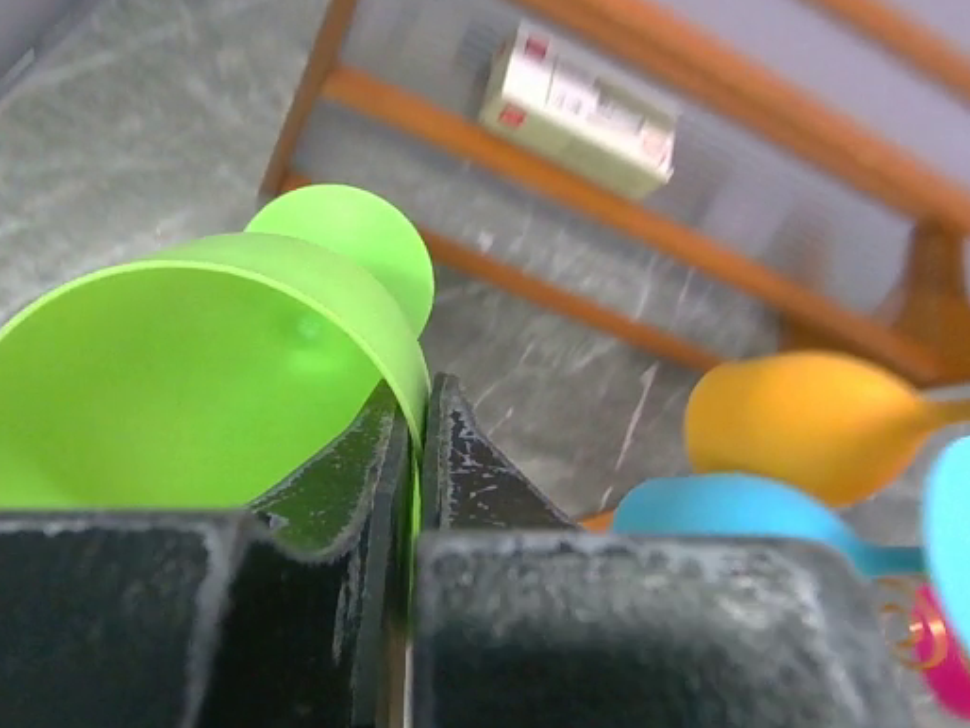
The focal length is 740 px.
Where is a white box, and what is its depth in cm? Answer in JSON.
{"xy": [551, 106], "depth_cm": 40.5}
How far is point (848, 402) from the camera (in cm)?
33.2
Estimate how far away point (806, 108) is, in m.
0.328
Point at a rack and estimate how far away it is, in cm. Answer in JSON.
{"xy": [929, 332], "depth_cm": 53.9}
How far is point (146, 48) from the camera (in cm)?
52.6
